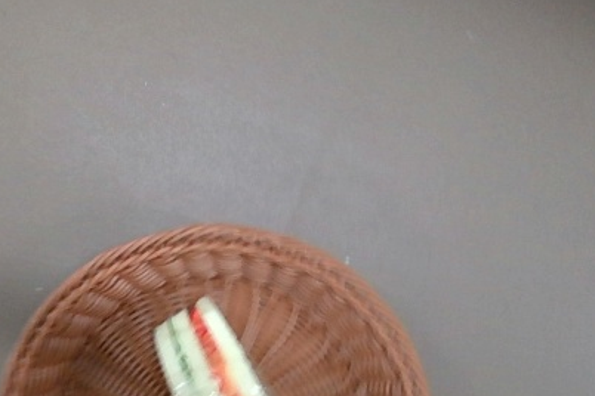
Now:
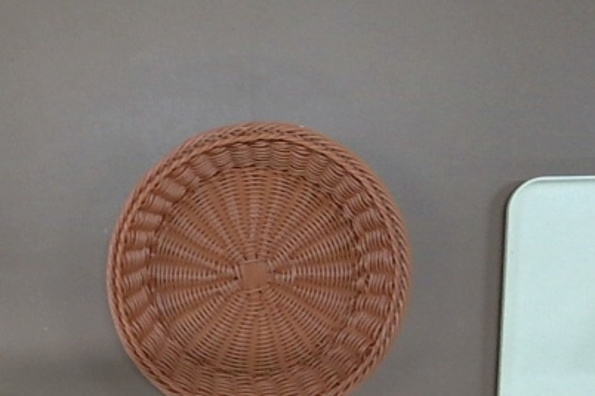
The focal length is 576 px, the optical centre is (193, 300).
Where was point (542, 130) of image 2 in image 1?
out of view
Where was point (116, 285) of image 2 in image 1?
[19, 376]
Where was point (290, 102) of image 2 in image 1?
[346, 223]
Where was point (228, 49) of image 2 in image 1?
[294, 123]
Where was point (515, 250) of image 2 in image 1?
out of view
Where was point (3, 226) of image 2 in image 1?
out of view
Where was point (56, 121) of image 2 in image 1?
[31, 120]
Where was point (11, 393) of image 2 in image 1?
out of view
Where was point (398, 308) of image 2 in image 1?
out of view
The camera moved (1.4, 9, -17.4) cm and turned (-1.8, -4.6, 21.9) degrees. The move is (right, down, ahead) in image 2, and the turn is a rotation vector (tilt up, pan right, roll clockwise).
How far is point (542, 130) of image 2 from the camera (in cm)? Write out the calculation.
Match in image 1: out of view, so can't triangulate
Estimated depth: about 58.7 cm
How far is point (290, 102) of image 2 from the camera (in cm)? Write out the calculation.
Match in image 1: (346, 223)
Lens distortion: small
With the camera's turn undone = (346, 223) rotated by (1.8, 4.6, -21.9) degrees = (352, 141)
Parallax in x = 352 - 290 = 62 px
Pixels from centre = 352 - 193 = 159 px
Depth = (focal length * move right - pixels from centre * move ahead) / parallax = (576 * 1.4 - 159 * (-17.4)) / 62 = (806.4 - (-2766.6)) / 62 = 3573 / 62 = 57.6 cm
